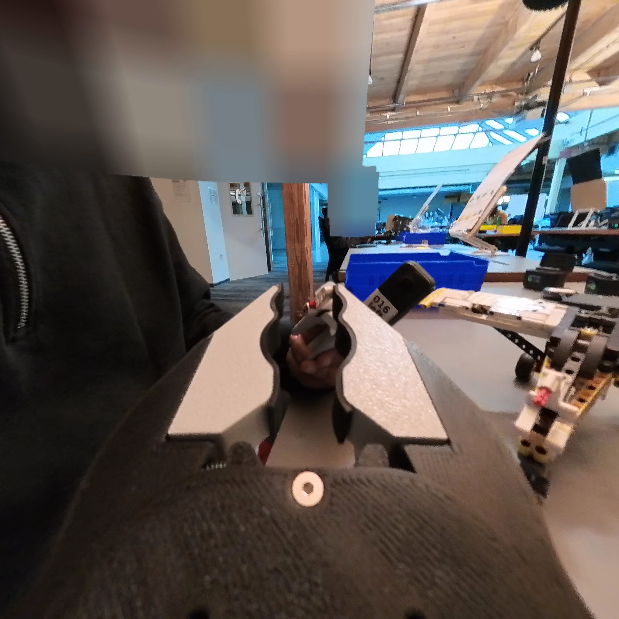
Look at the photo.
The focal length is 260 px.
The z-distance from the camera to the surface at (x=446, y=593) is four centimetres.
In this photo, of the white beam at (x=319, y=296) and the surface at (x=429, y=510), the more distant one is the white beam at (x=319, y=296).
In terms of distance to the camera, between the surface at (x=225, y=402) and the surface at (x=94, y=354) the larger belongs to the surface at (x=94, y=354).
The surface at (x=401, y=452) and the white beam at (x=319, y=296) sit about thirteen centimetres from each other.
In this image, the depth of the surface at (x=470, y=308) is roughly twenty-nine centimetres.
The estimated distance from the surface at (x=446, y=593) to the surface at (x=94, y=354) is twenty-seven centimetres.
